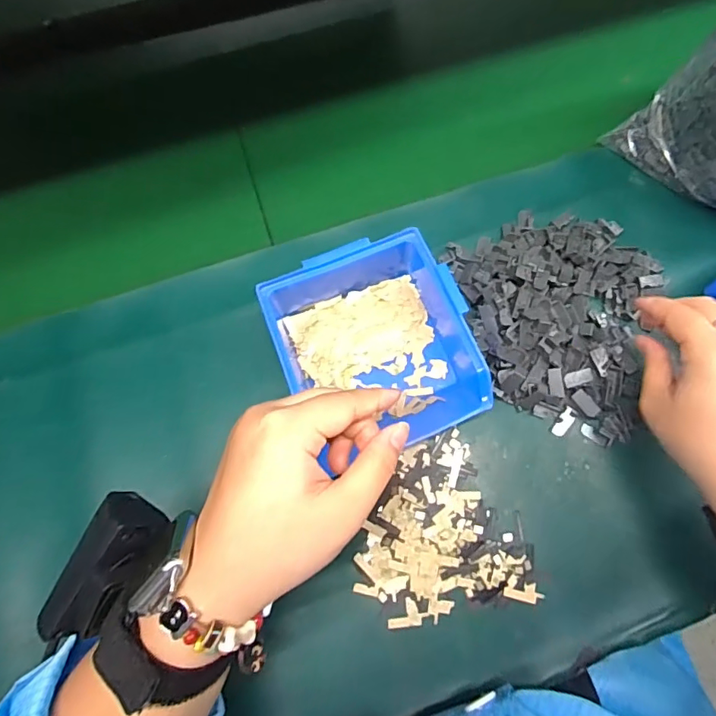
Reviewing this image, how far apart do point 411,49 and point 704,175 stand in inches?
15.36

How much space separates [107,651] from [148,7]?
0.576 meters

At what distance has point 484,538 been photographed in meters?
0.355

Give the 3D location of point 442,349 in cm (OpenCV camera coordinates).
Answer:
(6.6, -0.7, 38.9)

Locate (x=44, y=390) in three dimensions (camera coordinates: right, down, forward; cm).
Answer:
(-23.8, 2.3, 41.5)

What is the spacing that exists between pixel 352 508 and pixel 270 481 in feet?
0.132

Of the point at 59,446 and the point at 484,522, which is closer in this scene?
the point at 484,522

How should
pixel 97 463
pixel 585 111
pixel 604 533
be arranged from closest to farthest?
1. pixel 604 533
2. pixel 97 463
3. pixel 585 111

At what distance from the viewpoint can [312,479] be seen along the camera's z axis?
0.239m

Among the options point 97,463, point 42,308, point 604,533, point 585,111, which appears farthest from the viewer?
point 42,308

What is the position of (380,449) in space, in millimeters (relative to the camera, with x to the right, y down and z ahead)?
(12, 45, 255)

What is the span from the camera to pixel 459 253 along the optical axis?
402mm

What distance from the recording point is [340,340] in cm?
38.7

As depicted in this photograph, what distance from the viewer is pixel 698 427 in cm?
27.6

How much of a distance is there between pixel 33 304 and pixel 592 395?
0.497 metres

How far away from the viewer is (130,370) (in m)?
0.411

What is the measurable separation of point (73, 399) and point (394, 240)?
27.3cm

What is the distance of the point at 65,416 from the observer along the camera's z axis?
409 mm

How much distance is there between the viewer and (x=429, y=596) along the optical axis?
1.144 feet

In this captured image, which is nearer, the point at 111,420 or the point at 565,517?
the point at 565,517

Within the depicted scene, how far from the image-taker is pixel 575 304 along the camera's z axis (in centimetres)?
37.9

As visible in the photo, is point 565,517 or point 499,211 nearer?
point 565,517

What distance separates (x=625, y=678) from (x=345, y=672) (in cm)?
20.4
